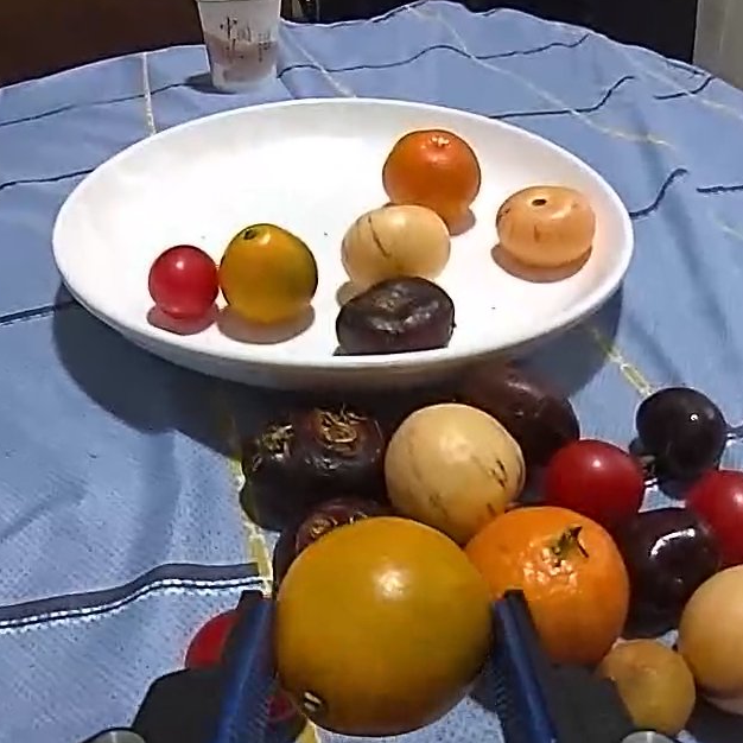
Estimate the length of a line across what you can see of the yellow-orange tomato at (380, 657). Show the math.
Physical size ≈ 3.6 cm
Endpoints: (375, 736), (391, 517)
Apparent size = sqrt((391 - 375)^2 + (736 - 517)^2) = 220 px
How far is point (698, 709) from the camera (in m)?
0.173
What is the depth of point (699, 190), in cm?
38.1
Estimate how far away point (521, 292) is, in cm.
30.4
